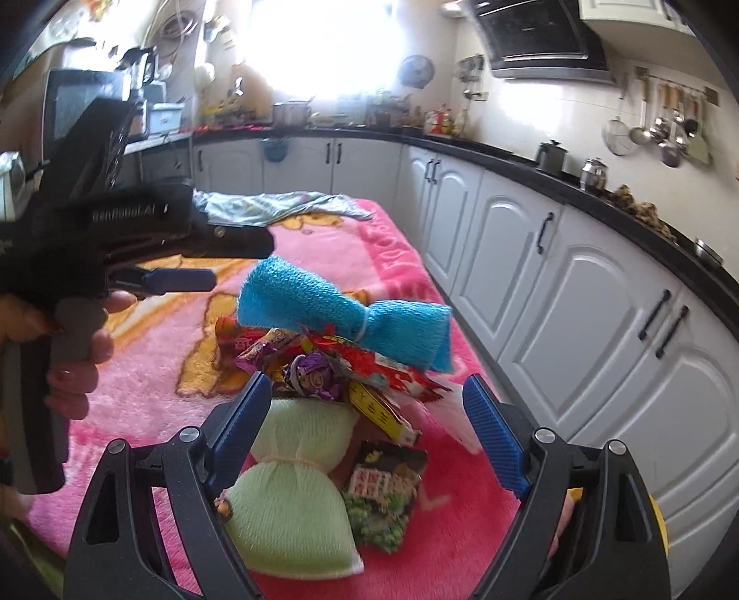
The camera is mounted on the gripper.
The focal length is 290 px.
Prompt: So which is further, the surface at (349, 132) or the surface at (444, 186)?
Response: surface at (349, 132)

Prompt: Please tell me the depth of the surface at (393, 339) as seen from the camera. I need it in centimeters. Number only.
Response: 19.8

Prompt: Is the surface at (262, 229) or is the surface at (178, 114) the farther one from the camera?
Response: surface at (178, 114)

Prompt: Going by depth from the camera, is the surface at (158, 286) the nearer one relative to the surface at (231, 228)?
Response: no

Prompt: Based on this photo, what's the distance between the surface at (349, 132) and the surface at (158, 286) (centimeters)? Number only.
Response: 162.9

